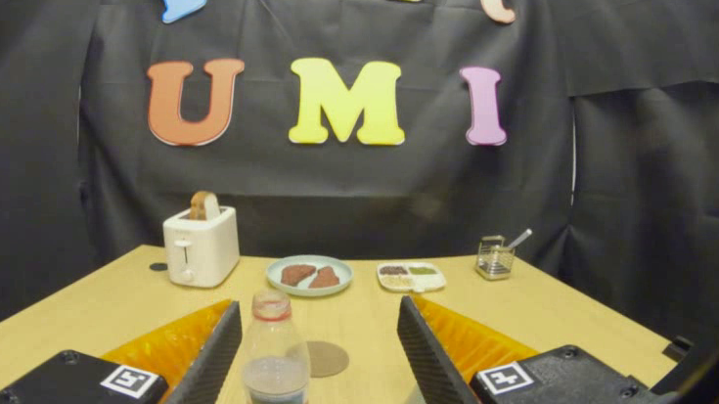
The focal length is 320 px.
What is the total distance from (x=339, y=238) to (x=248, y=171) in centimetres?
34.5

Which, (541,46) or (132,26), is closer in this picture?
(132,26)

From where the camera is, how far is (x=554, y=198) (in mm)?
1087

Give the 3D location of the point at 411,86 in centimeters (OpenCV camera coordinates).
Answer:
(17.5, -41.6, 95.5)

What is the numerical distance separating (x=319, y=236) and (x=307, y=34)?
72.6 cm

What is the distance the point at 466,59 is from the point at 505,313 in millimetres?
927

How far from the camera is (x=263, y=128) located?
0.875m

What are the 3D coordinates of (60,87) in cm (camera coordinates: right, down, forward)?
(-91.5, -39.6, 59.9)

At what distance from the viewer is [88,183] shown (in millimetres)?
773

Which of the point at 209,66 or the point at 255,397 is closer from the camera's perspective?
the point at 255,397

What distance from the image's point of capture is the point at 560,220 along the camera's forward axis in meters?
1.105

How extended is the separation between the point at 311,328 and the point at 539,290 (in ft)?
1.728

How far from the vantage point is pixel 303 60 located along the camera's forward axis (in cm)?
88.7

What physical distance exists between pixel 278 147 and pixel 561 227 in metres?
1.124

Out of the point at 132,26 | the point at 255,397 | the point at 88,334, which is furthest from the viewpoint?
the point at 132,26

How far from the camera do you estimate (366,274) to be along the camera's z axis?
765 millimetres

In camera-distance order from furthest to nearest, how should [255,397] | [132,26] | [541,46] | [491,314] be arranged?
1. [541,46]
2. [132,26]
3. [491,314]
4. [255,397]

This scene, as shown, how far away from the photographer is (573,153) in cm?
108.0

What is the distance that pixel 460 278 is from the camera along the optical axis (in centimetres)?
74.9

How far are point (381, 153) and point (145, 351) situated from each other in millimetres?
902

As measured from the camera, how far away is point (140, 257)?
710 mm

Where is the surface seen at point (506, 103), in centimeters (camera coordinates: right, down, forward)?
(53.8, -38.9, 101.6)

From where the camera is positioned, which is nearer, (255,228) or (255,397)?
(255,397)
